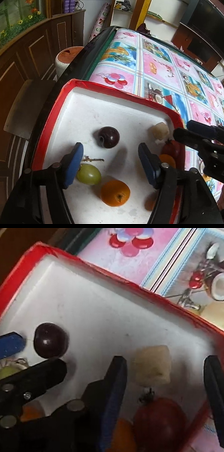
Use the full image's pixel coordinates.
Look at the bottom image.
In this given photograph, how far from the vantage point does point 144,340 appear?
0.166 m

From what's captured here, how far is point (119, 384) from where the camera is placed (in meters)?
0.105

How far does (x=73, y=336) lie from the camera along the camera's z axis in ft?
0.620

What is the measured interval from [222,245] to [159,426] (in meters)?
0.150

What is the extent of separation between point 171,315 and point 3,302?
0.160 metres

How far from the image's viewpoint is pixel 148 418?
0.410 ft

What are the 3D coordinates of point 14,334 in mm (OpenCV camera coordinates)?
(-85, -2, 189)

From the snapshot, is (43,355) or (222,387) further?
(43,355)

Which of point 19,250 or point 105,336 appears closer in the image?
point 105,336

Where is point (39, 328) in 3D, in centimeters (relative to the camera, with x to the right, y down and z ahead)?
(-5.7, -0.7, 17.5)

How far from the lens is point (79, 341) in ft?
0.607

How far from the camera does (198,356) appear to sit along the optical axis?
5.85 inches

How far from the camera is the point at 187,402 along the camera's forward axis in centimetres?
14.2

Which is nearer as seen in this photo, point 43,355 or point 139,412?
point 139,412

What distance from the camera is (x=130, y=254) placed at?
0.197 meters

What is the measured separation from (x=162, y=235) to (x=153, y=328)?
0.089 metres

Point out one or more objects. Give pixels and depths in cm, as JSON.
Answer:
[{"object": "red tomato", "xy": [161, 418], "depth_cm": 12.2}, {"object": "dark plum", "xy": [50, 340], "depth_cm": 17.0}, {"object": "small orange fruit", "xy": [121, 441], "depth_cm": 12.3}]

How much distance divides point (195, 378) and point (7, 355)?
0.152 meters
